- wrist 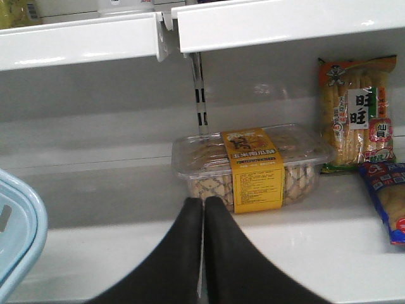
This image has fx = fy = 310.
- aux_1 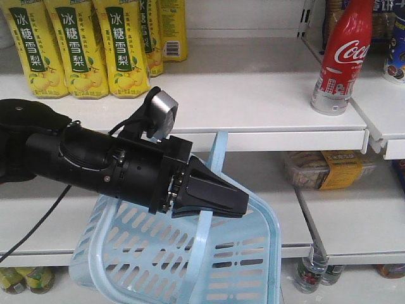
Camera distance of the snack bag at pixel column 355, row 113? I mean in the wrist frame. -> It's 54.4 cm away.
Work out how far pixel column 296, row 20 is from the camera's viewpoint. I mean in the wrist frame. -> It's about 21.2 cm away.
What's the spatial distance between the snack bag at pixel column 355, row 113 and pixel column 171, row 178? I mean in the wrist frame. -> It comes to 35.7 cm.
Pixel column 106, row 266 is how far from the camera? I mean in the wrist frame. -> Estimated at 41.9 cm.
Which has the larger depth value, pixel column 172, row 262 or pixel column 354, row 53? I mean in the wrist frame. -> pixel column 354, row 53
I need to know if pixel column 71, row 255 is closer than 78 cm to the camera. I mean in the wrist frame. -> Yes
